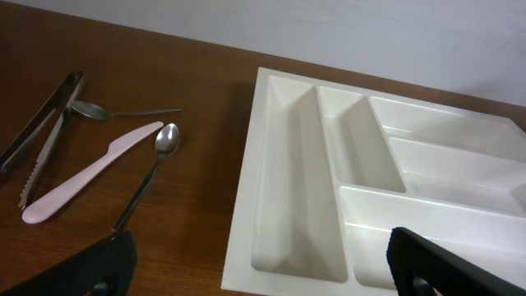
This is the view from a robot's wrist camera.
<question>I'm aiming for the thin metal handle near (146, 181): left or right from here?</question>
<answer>left</answer>
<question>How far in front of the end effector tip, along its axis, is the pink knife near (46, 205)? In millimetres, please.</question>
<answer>114 mm</answer>
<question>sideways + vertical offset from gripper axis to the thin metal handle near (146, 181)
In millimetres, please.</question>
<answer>122 mm left and 81 mm down</answer>
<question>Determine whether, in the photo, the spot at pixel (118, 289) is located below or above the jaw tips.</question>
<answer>below</answer>
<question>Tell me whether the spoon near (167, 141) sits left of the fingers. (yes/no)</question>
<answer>yes</answer>
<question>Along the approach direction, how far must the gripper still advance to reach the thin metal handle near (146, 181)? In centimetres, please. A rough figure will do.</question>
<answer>16 cm</answer>
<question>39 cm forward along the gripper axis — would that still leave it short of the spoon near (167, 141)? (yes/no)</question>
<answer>no</answer>
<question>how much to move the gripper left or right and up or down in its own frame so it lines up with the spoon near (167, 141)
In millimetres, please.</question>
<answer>111 mm left and 55 mm down</answer>
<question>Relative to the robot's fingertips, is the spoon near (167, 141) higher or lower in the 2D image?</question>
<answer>higher</answer>
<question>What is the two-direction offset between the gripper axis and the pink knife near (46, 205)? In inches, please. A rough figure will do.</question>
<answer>7 in left and 3 in down</answer>
